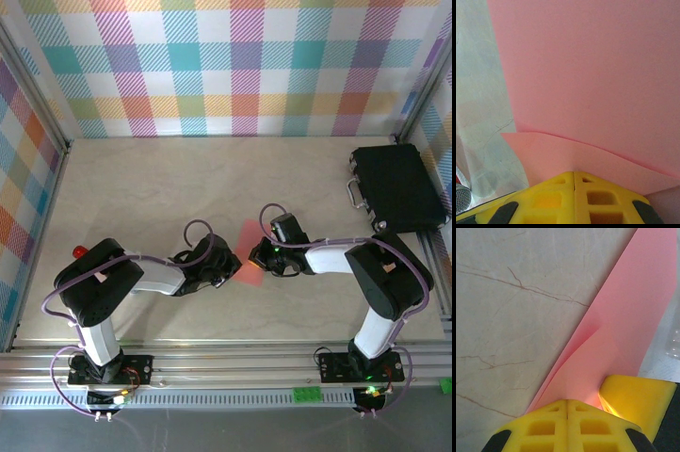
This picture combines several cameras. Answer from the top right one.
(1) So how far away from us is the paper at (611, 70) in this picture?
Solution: Roughly 6.1 cm.
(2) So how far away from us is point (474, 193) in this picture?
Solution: Roughly 30.5 cm.
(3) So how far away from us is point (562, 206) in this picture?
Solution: Roughly 6.0 cm.
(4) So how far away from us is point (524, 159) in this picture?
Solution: Roughly 12.8 cm.
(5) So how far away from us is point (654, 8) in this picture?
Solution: Roughly 4.8 cm.
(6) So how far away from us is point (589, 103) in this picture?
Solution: Roughly 7.2 cm.
